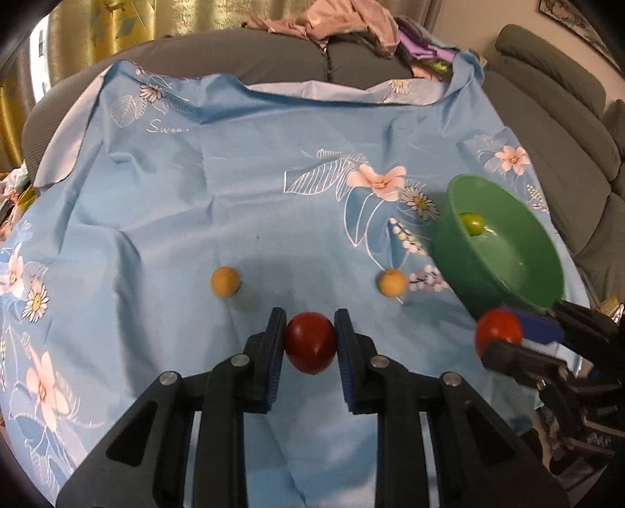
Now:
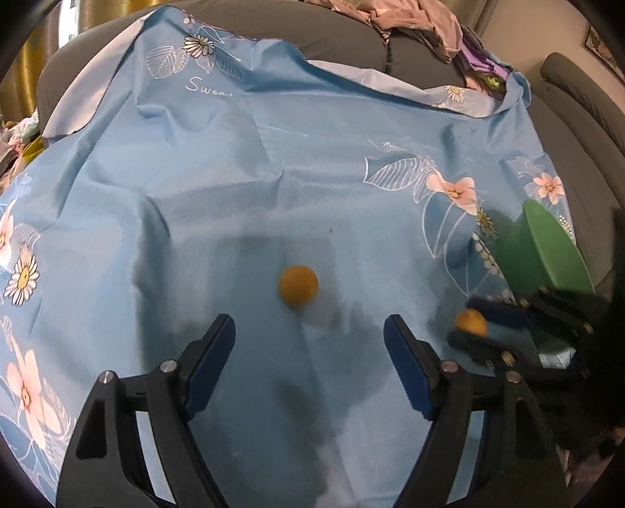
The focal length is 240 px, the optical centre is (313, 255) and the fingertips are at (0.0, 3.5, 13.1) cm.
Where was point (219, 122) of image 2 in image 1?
[170, 162]
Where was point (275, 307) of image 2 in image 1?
[213, 300]
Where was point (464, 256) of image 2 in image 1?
[386, 240]
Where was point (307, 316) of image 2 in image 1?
[234, 304]
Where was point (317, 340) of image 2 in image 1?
[242, 321]
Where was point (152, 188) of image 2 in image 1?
[124, 224]
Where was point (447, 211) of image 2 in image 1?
[363, 203]
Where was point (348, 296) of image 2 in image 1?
[270, 288]
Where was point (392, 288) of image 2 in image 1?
[311, 278]
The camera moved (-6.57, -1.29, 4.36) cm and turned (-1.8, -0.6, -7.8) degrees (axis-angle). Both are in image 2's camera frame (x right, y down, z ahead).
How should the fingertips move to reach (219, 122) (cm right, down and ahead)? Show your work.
In image 1: (170, 162)
Lens distortion: too large to triangulate
Estimated depth ~ 20.1 cm
Right of the camera ~ -9.4 cm
Down from the camera ~ -13.3 cm
From the fingertips = (right, down, depth) - fingertips = (-9.4, -13.3, 20.1) - (0.0, 3.5, 13.1) = (-9.4, -16.8, 7.0) cm
Between the fingers? no
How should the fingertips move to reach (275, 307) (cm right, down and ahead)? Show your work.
In image 1: (213, 300)
Lens distortion: too large to triangulate
Estimated depth ~ 15.5 cm
Right of the camera = (x - centre x) * depth / focal length = (275 - 313) * 15.5 / 240 = -2.5 cm
Down from the camera = (y - centre y) * depth / focal length = (307 - 255) * 15.5 / 240 = 3.4 cm
From the fingertips = (right, down, depth) - fingertips = (-2.5, 3.4, 15.5) - (0.0, 3.5, 13.1) = (-2.5, -0.1, 2.4) cm
Between the fingers? no
